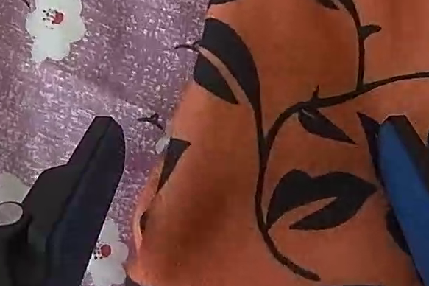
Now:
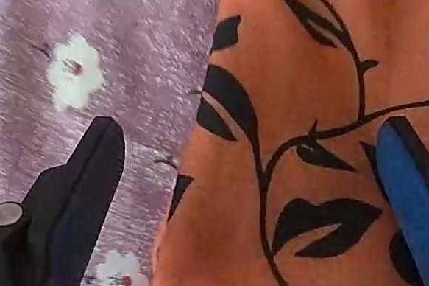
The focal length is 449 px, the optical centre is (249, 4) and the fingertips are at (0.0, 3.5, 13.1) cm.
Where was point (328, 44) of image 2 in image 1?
[330, 5]
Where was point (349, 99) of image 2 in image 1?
[350, 65]
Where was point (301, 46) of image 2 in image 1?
[303, 5]
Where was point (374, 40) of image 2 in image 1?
[377, 4]
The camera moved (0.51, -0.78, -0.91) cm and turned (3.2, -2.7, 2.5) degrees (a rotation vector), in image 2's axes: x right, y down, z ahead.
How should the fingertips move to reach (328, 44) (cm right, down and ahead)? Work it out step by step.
Same point in image 1: (330, 5)
Lens distortion: small
Without the rotation = (330, 5) rotated by (-3.2, 2.7, -2.5) degrees = (353, 26)
Disparity in x = 353 - 328 = 25 px
Pixels from centre = 353 - 249 = 104 px
Depth = (focal length * move right - pixels from centre * move ahead) / disparity = (449 * 0.51 - 104 * (-0.91)) / 25 = (228.99 - (-94.64)) / 25 = 323.63 / 25 = 12.9 cm
Right of the camera = (x - centre x) * depth / focal length = (328 - 249) * 12.9 / 449 = 2.3 cm
Down from the camera = (y - centre y) * depth / focal length = (44 - 4) * 12.9 / 449 = 1.1 cm
From the fingertips = (right, down, depth) - fingertips = (2.3, 1.1, 12.9) - (0.0, 3.5, 13.1) = (2.3, -2.4, -0.2) cm
Between the fingers? no
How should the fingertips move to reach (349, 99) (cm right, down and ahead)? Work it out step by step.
Same point in image 1: (350, 65)
Lens distortion: small
Without the rotation = (350, 65) rotated by (-3.2, 2.7, -2.5) degrees = (377, 87)
Disparity in x = 377 - 349 = 28 px
Pixels from centre = 377 - 249 = 128 px
Depth = (focal length * move right - pixels from centre * move ahead) / disparity = (449 * 0.51 - 128 * (-0.91)) / 28 = (228.99 - (-116.48)) / 28 = 345.47 / 28 = 12.3 cm
Right of the camera = (x - centre x) * depth / focal length = (349 - 249) * 12.3 / 449 = 2.7 cm
Down from the camera = (y - centre y) * depth / focal length = (99 - 4) * 12.3 / 449 = 2.6 cm
From the fingertips = (right, down, depth) - fingertips = (2.7, 2.6, 12.3) - (0.0, 3.5, 13.1) = (2.7, -0.9, -0.8) cm
Between the fingers? maybe
